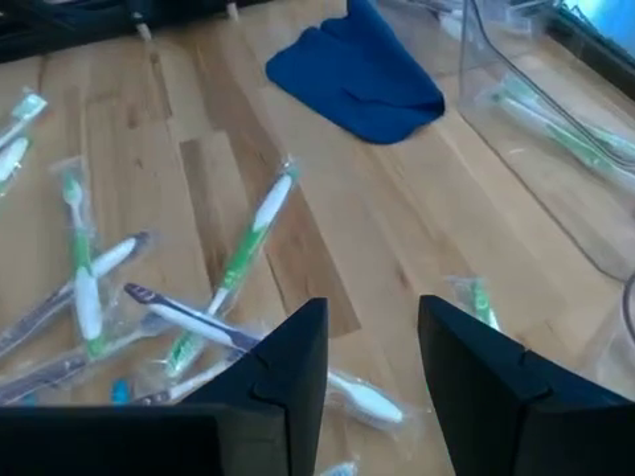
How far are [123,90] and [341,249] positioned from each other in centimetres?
30.6

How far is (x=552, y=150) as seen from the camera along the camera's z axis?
1.156ft

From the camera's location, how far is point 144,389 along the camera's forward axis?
263mm

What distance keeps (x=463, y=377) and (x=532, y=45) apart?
0.473 metres

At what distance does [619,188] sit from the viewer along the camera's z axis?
1.057 ft

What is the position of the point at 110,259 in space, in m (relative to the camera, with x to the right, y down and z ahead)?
(-0.149, 0.016, 0.317)

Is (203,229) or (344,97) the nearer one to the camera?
(203,229)

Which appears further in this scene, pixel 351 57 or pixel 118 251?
pixel 351 57

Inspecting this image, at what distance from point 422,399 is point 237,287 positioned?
0.142 m

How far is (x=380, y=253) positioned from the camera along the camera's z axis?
30.9cm

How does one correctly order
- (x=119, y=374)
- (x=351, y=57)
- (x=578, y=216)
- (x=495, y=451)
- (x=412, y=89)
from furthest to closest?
(x=351, y=57) > (x=412, y=89) > (x=578, y=216) > (x=119, y=374) > (x=495, y=451)

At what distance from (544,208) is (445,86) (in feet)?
0.536

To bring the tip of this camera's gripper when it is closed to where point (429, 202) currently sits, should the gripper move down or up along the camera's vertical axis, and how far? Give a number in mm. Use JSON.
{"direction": "up", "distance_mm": 46}

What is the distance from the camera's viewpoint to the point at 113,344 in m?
0.273

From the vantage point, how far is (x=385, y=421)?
0.235 metres

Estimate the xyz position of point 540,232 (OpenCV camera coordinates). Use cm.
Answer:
(16.4, -0.4, 30.7)

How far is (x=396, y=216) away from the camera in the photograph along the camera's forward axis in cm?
32.7

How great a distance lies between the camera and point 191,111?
0.425 meters

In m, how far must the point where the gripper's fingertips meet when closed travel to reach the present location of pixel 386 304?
0.180

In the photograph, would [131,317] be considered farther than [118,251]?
No

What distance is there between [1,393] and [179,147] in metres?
0.228

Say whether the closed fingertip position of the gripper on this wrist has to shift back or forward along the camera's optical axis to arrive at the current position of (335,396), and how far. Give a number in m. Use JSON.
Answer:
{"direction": "forward", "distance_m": 0.143}

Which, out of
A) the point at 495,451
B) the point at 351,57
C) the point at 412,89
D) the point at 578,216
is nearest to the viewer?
the point at 495,451

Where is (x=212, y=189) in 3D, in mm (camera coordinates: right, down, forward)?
(-87, -40, 361)

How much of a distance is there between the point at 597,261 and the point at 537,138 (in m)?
0.127

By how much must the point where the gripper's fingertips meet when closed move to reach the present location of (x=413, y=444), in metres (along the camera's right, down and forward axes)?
(0.037, 0.096, 0.124)

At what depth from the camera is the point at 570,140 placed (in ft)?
1.141
